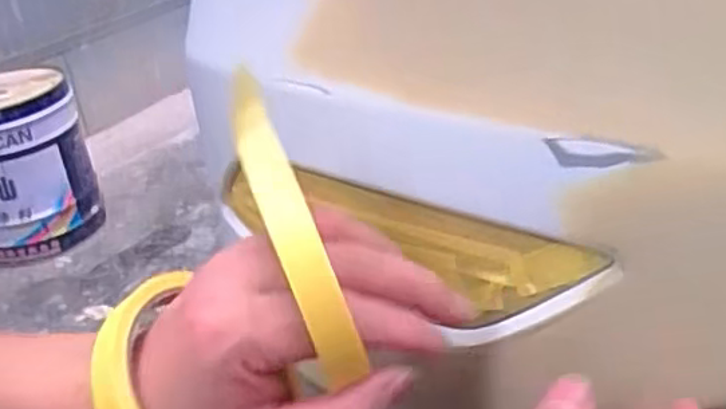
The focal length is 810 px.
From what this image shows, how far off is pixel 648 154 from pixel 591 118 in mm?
22

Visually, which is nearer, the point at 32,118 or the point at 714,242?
the point at 714,242

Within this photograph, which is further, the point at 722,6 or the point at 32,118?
the point at 32,118

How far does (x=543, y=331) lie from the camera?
0.298m

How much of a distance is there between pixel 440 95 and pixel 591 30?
6.0 centimetres

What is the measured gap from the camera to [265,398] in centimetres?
28.4

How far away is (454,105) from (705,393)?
0.415ft

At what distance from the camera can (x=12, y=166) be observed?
1.617 m

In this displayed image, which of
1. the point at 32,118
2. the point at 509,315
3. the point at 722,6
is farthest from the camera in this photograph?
the point at 32,118

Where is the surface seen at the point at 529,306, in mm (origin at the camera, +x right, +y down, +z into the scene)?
(62, 38, 305)

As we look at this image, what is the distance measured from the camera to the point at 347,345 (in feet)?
0.901

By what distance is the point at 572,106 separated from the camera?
0.271m

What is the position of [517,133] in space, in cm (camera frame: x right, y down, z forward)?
(5.4, -2.5, 28.6)

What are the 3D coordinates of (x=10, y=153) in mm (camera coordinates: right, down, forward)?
(-713, -103, 1606)

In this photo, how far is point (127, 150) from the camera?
7.133 ft

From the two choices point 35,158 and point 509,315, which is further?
point 35,158

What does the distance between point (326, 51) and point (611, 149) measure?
0.148 meters

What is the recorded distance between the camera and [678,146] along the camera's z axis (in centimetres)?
24.7

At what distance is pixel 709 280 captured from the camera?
0.817 feet

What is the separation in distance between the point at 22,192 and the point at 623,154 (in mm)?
1583

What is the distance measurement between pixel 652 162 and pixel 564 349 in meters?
0.076

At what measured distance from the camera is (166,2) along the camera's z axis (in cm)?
239.1

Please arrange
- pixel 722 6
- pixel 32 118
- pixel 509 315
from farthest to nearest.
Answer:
pixel 32 118, pixel 509 315, pixel 722 6
